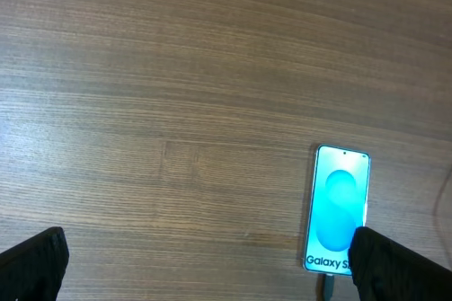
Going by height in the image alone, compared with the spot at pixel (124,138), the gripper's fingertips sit lower.
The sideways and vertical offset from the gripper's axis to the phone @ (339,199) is 0.152 m to the right and 0.141 m down.
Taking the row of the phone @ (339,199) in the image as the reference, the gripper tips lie below it.
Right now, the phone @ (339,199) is 0.293 m from the gripper tips.
